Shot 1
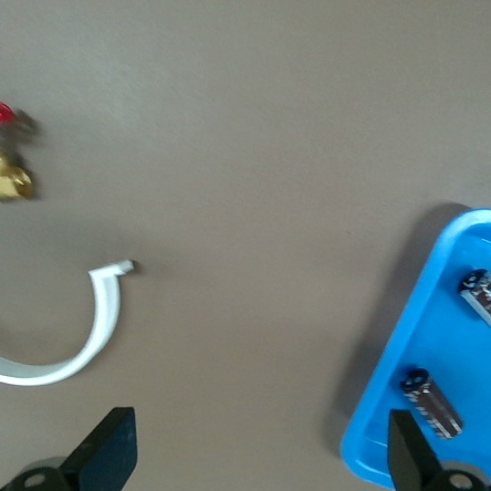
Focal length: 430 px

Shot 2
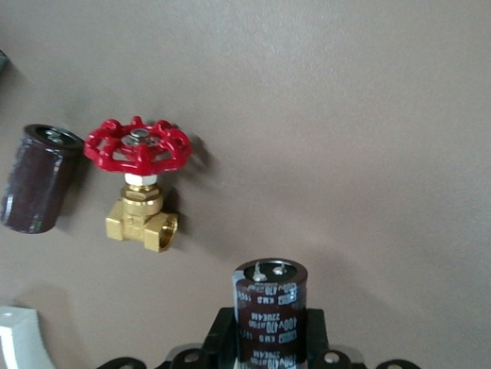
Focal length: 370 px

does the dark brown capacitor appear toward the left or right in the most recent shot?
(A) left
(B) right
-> (A)
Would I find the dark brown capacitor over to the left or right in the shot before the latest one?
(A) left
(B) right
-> (B)
